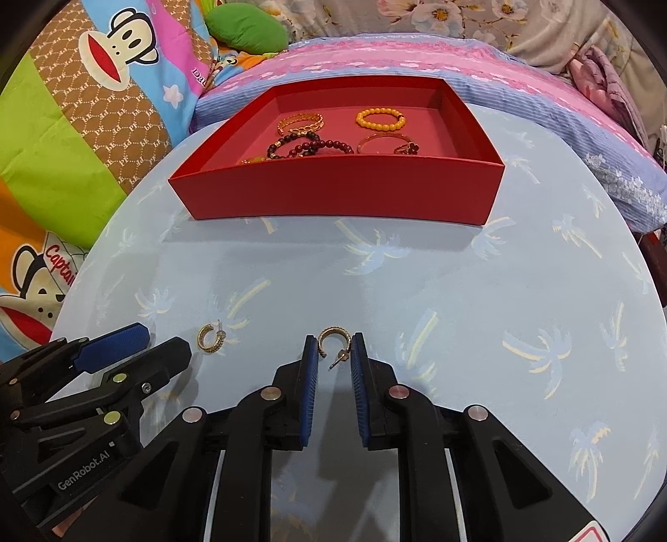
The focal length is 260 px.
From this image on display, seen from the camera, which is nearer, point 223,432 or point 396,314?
point 223,432

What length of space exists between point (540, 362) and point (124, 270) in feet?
1.104

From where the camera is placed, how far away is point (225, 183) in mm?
164

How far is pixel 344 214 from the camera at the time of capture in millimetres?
175

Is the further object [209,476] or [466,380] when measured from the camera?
[466,380]

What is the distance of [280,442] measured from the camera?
0.212 feet

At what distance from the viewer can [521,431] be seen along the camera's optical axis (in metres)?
0.086

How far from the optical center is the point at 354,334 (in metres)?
0.120

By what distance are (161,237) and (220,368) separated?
0.513 feet

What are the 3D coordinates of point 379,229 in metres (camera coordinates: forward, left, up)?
(0.166, -0.029, 0.034)

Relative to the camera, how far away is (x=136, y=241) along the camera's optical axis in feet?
0.703

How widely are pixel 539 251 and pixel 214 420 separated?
20.5 centimetres

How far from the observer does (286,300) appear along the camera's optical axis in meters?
0.148

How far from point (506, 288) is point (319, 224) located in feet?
0.427

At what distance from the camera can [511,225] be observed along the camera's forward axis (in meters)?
0.153

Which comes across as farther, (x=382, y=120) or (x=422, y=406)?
(x=382, y=120)

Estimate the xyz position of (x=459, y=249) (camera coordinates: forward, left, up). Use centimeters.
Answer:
(14.9, -7.9, 2.0)

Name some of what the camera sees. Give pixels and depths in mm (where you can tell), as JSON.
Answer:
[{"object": "red tray", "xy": [334, 196], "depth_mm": 161}, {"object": "pink-and-lilac pillow", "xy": [375, 54]}]
